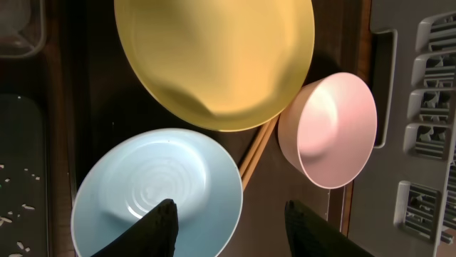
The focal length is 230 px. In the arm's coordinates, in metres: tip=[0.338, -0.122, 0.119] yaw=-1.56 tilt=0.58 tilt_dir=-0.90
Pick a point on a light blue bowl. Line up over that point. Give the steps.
Light blue bowl: at (169, 163)
Going straight down, the gripper lands at: (165, 153)
Offset right in the image: about 0.004 m
Offset up in the image: about -0.010 m
Image right, in the arm's axes = (cos(yaw), sin(yaw)) = (cos(-1.56), sin(-1.56)) = (0.011, -1.000)
Image up, in the arm's axes = (-sin(yaw), cos(yaw)) = (1.000, 0.011)
Move = offset right * image right + offset up * image up = 0.004 * (0.011, -1.000) + (-0.010) * (1.000, 0.011) = (-0.010, -0.004) m
Goal = tip + move = (0.338, -0.122) + (-0.010, -0.004) = (0.328, -0.126) m
Length of the move = sqrt((-0.010)^2 + (-0.004)^2) = 0.011 m
Lined up to begin with (within 0.02 m)? 0.011 < 0.02, so yes
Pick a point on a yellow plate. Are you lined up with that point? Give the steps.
Yellow plate: at (219, 52)
Going straight down, the gripper lands at: (165, 153)
Offset right in the image: about 0.050 m
Offset up in the image: about 0.090 m
Image right, in the arm's axes = (cos(yaw), sin(yaw)) = (cos(-1.56), sin(-1.56)) = (0.011, -1.000)
Image up, in the arm's axes = (-sin(yaw), cos(yaw)) = (1.000, 0.011)
Move = offset right * image right + offset up * image up = 0.050 * (0.011, -1.000) + 0.090 * (1.000, 0.011) = (0.091, -0.049) m
Goal = tip + move = (0.338, -0.122) + (0.091, -0.049) = (0.429, -0.171) m
Length of the move = sqrt(0.091^2 + (-0.049)^2) = 0.103 m
Lined up (within 0.02 m)? 0.103 >= 0.02, so no
